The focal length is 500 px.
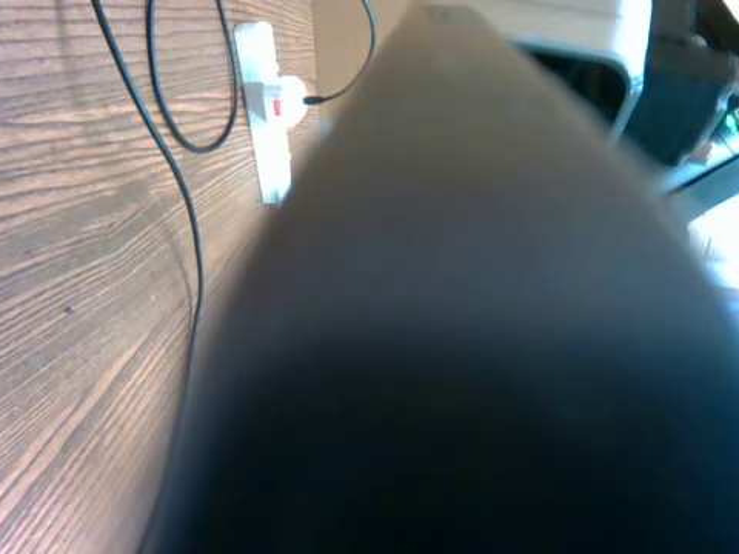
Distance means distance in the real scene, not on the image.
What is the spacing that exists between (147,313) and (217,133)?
203 mm

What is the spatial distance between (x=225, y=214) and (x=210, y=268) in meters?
0.063

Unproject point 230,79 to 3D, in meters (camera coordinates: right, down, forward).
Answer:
(-0.144, -0.205, 0.525)

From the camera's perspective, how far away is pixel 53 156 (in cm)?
29.0

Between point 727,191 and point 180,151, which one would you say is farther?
point 180,151

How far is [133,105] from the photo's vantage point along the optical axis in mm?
363

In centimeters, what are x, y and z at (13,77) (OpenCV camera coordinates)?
(-18.1, -10.2, 26.3)

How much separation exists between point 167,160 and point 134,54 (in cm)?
7.5

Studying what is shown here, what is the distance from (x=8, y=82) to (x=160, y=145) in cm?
11.4

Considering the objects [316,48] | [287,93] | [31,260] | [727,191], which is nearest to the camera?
[727,191]

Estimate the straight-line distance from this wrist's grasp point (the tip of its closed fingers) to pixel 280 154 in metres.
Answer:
0.556

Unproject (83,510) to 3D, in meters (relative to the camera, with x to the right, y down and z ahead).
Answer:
(-0.178, 0.146, 0.319)

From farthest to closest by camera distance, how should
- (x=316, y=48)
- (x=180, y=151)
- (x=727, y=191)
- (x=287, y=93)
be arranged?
(x=316, y=48), (x=287, y=93), (x=180, y=151), (x=727, y=191)

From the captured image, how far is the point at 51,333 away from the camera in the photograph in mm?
291

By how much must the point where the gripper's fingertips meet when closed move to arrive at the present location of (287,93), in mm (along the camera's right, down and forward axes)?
(-94, -237, 461)

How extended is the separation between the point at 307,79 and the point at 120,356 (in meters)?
0.611

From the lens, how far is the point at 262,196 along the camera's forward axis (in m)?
0.619

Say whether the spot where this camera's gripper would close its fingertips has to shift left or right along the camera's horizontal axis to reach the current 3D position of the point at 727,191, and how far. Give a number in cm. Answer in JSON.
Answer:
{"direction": "right", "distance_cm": 12.7}

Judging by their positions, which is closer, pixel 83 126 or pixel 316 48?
pixel 83 126

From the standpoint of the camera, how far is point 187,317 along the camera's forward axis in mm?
447

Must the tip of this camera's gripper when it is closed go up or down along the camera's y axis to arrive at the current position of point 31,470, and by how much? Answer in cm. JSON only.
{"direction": "down", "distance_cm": 7.1}

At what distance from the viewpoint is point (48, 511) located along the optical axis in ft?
0.953

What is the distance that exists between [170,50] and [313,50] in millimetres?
497

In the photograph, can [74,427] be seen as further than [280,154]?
No

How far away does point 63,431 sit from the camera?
30.2cm

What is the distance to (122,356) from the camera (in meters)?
0.357

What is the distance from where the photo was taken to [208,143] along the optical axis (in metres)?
0.480
